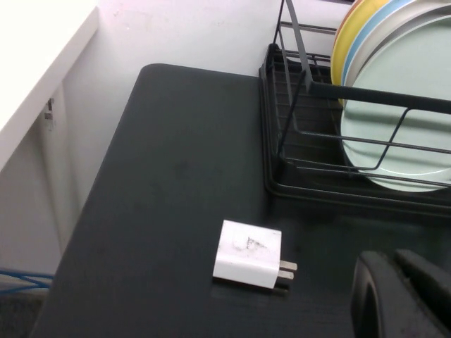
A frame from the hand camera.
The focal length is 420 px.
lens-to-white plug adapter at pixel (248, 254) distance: 14.0 inches
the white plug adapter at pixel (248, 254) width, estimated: 2.0 inches
